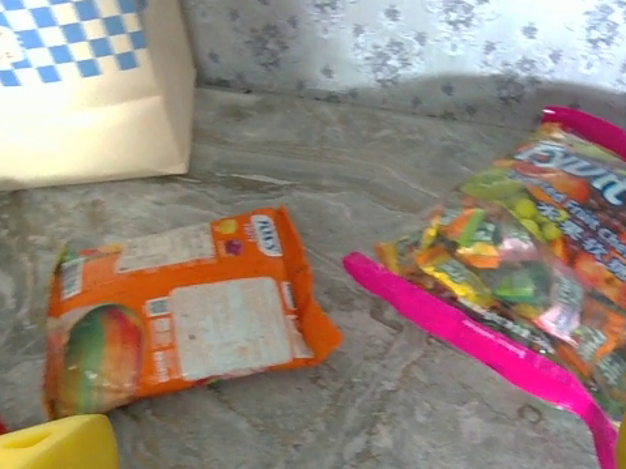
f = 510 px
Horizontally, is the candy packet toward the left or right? left
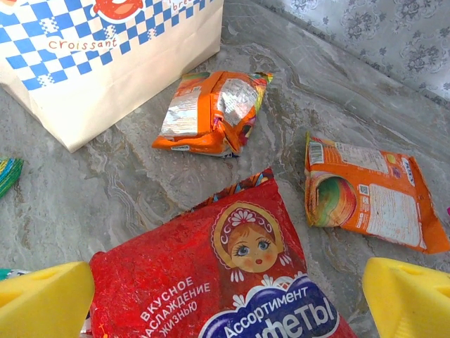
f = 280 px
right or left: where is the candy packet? right
